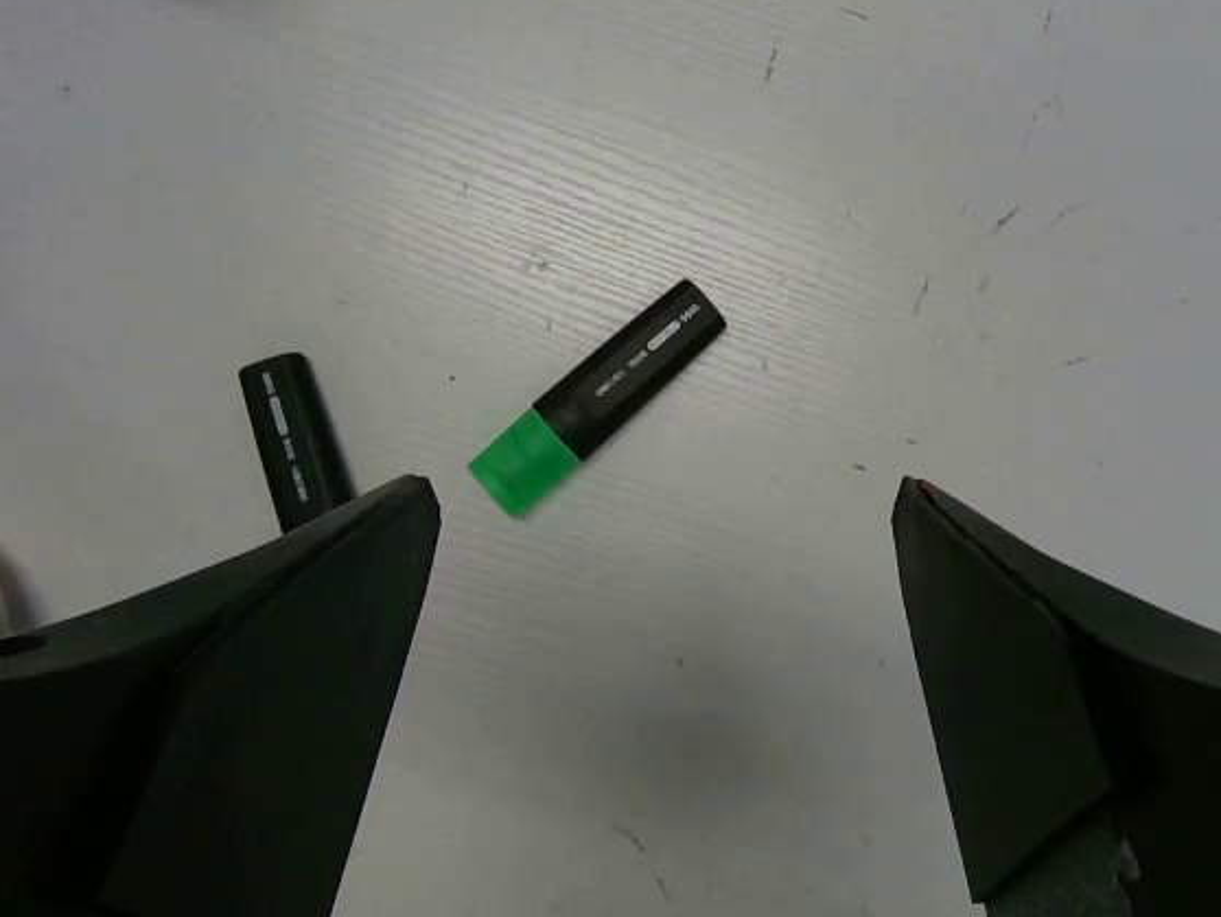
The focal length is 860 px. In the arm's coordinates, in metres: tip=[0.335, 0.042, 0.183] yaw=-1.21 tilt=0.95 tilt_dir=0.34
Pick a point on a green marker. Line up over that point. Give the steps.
Green marker: pixel (596, 399)
Spot straight below the gripper: (669, 477)
Error right in the picture ≈ -0.027 m
Error up in the picture ≈ 0.028 m
Picture right, in the arm's axes = (cos(yaw), sin(yaw)) = (cos(-1.21), sin(-1.21)) = (0.353, -0.936)
Picture up, in the arm's axes = (-sin(yaw), cos(yaw)) = (0.936, 0.353)
Move = error right × picture right + error up × picture up = -0.027 × (0.353, -0.936) + 0.028 × (0.936, 0.353) = (0.017, 0.035) m
Goal = tip + move = (0.335, 0.042) + (0.017, 0.035) = (0.352, 0.077) m
Length of the move = √(0.017² + 0.035²) = 0.039 m
Lined up before the move (within 0.02 m)? 0.039 ≥ 0.02, so no
